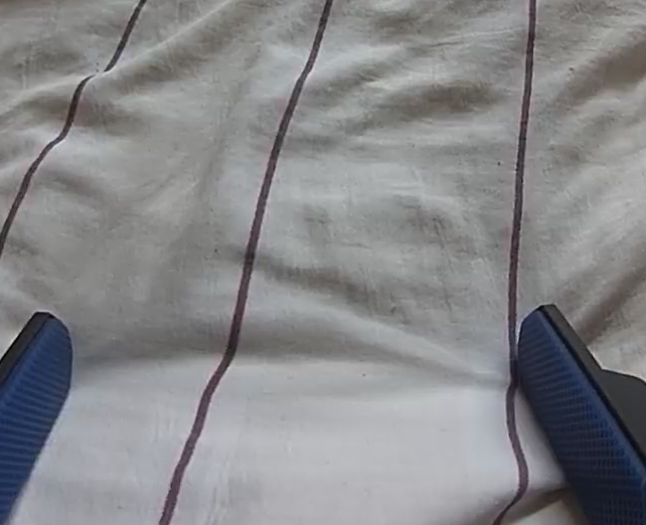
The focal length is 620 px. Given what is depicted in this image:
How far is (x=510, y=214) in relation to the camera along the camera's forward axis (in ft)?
0.414

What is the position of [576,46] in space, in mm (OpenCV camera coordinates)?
(66, -53, 142)

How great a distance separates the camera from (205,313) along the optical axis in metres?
0.116

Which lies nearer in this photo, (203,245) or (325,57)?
(203,245)

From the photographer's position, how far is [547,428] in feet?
0.317

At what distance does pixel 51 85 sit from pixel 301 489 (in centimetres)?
11.5

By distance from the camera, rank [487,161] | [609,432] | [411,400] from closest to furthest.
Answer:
1. [609,432]
2. [411,400]
3. [487,161]

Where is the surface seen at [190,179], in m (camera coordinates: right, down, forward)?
(-0.029, -0.018, 0.132)

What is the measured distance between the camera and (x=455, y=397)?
0.104 meters

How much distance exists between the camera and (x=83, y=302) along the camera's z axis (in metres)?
0.115

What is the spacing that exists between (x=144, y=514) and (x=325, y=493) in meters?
0.028

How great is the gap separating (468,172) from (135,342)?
78 mm

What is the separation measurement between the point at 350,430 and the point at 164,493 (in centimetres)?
3.2

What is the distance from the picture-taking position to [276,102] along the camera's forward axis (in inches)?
5.56

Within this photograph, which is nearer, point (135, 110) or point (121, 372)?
point (121, 372)

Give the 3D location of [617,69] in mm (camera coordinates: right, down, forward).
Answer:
(77, -47, 141)

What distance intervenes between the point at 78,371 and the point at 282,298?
1.61 inches

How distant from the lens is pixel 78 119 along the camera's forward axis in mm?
138

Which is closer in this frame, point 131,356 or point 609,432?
point 609,432

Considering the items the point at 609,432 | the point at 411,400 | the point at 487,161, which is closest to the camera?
the point at 609,432

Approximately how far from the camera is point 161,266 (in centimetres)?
12.1

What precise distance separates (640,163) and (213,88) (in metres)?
0.103

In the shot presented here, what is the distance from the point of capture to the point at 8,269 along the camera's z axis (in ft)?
0.386
